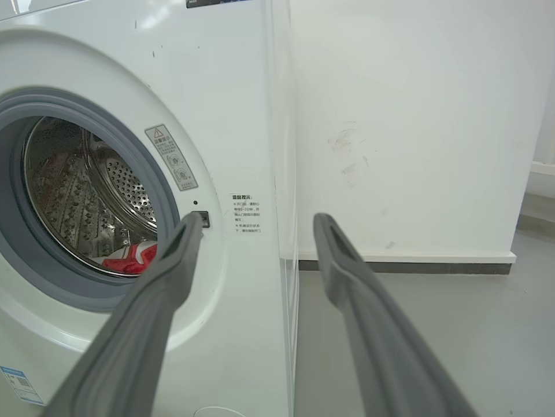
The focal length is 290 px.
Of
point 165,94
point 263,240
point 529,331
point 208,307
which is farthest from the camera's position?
point 529,331

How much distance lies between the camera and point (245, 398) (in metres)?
0.46

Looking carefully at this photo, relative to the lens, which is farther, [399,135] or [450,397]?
[399,135]

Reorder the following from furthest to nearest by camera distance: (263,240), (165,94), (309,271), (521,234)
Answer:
(521,234) → (309,271) → (263,240) → (165,94)

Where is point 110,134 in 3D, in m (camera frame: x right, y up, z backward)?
(-0.197, 0.087, -0.318)

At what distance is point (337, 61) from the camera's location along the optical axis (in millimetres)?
804

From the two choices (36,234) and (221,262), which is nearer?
(221,262)

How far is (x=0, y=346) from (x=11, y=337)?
57 millimetres

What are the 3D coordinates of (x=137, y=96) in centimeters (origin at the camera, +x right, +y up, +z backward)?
(-15.4, 12.4, -30.1)

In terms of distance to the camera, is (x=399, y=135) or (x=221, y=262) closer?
(x=221, y=262)

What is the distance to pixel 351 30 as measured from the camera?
30.40 inches

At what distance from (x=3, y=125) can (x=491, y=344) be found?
1.08m

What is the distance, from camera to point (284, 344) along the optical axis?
0.40 metres

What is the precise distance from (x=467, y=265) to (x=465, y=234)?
0.11 metres

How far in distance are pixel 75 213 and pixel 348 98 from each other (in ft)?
2.66

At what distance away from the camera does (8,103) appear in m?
0.32

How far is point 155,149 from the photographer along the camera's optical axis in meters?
0.33

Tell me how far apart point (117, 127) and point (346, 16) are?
27.91 inches

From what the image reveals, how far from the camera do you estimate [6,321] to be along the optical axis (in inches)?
18.15

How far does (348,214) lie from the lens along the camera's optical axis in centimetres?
97.0

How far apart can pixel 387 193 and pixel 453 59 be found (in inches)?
15.56

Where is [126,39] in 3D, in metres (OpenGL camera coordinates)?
(-0.149, 0.167, -0.265)

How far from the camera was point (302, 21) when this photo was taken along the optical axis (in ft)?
2.53
